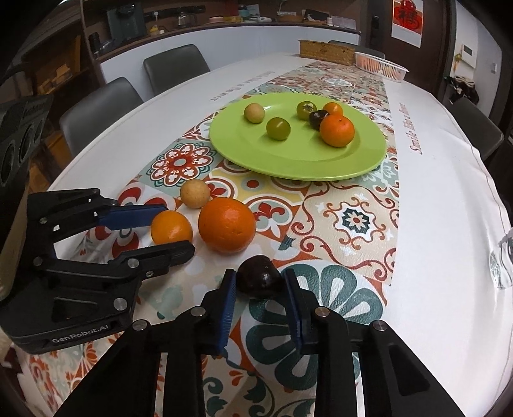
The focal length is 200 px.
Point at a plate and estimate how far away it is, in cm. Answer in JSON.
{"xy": [301, 157], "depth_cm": 19.4}
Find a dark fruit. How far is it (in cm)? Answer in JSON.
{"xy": [257, 278], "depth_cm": 10.9}
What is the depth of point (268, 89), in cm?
35.3
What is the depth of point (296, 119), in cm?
24.6
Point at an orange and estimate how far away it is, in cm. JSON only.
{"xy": [227, 225], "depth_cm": 11.9}
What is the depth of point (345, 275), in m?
0.127
